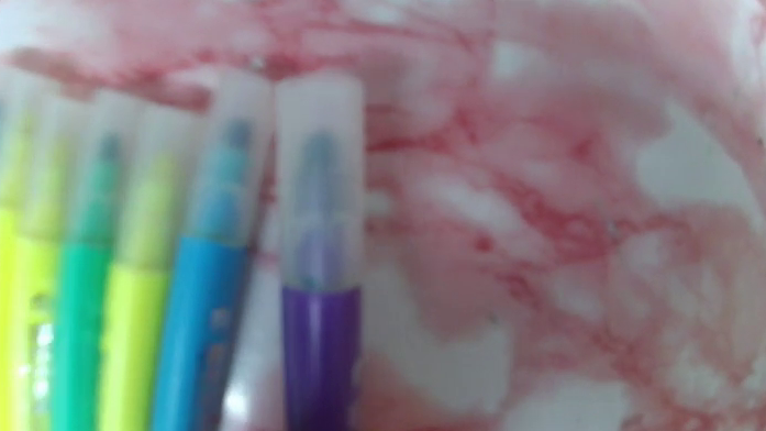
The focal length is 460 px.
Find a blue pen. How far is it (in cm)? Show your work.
Position in the image: (220, 219)
Edges: (172, 276), (241, 288)
Size in the image = √((241 - 172)² + (288 - 276)²) = 70 px
True size ≈ 1.5 cm
Distance = focal length × true size / size in the image = 460 × 1.5 / 70 = 9.9 cm
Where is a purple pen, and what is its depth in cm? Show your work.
Position in the image: (320, 140)
Edges: (284, 330), (359, 330)
Size in the image = 359 - 284 = 75 px
True size ≈ 1.3 cm
Distance = focal length × true size / size in the image = 460 × 1.3 / 75 = 8.0 cm
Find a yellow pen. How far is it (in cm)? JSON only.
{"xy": [158, 184], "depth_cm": 10.1}
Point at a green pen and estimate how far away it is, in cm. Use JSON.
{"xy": [91, 219], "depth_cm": 9.8}
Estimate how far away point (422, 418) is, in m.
0.104
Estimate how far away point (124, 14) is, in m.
0.104
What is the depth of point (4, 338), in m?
0.100
